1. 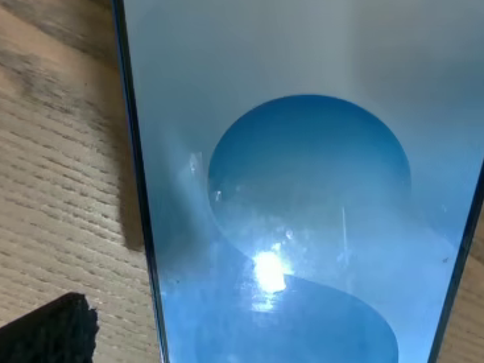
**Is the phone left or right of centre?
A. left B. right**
B

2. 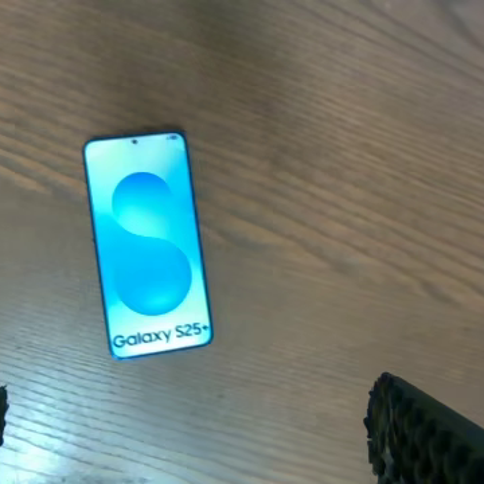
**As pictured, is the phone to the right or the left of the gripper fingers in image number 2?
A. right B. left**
B

